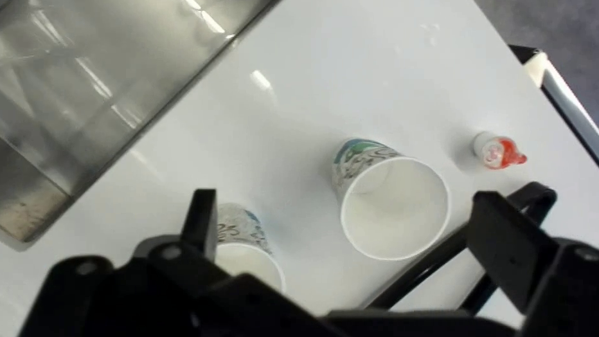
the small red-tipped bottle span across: 33 mm
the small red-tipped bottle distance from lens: 450 mm
